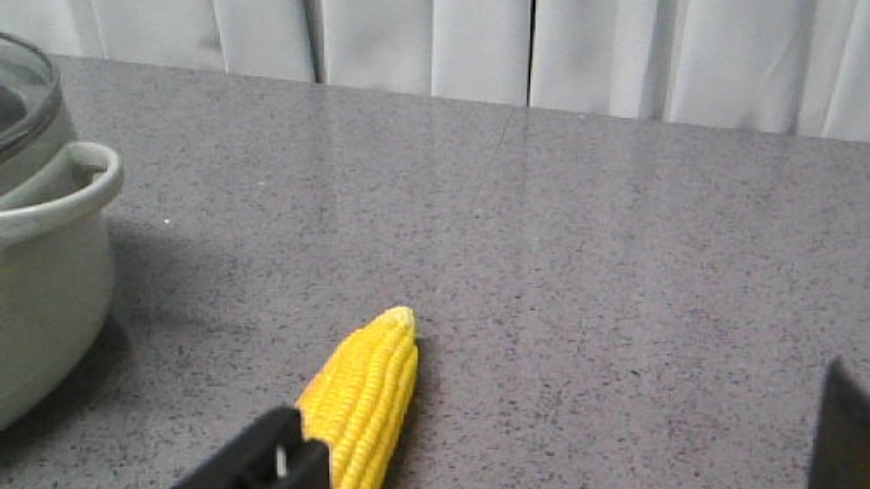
**Question:** If someone blew on the pot at column 59, row 179 from the side facing away from the middle of the photo, which way would it drift in the image, right or left?
**Answer:** Right

**Question:** Suppose a robot drags the pot at column 59, row 179 a little to the left. Relative to the image, is that away from the centre or toward the centre?
**Answer:** Away from the centre

